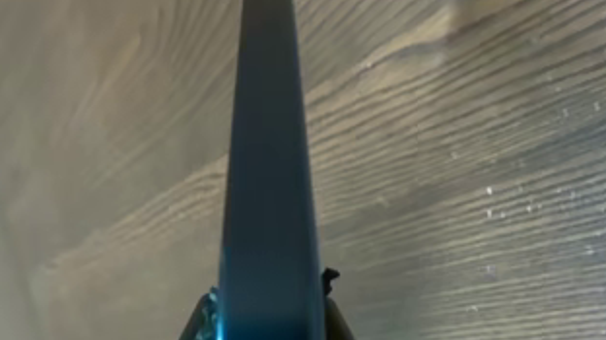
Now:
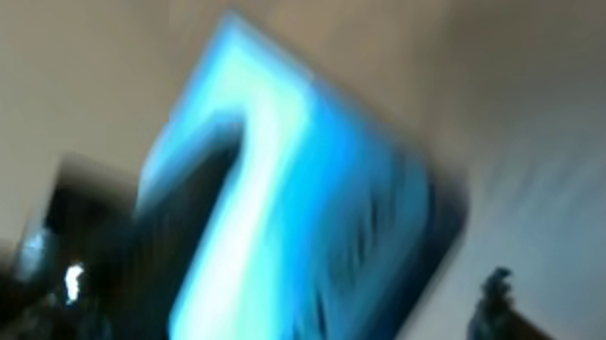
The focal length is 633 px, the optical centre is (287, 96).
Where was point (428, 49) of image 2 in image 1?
hidden
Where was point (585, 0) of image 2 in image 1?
[384, 219]
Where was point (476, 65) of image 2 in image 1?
hidden
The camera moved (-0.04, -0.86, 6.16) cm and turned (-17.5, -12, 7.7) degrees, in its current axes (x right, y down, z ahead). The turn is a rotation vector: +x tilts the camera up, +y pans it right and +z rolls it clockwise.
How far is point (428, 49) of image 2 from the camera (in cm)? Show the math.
In image 1: hidden, so can't triangulate
Depth ≈ 36.2 cm
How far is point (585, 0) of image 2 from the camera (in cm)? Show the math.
In image 1: (384, 219)
Lens distortion: small
With the camera's turn undone = (384, 219) rotated by (17.5, 12, -7.7) degrees = (529, 1)
Shift in x = 529 - 585 = -56 px
Pixels from centre = 529 - 287 = 242 px
Depth = (focal length · move right - pixels from centre · move ahead) / shift = (633 · (-0.04) - 242 · 6.16) / (-56) = (-25.32 - 1490.72) / (-56) = -1516.04 / (-56) = 27.1 cm
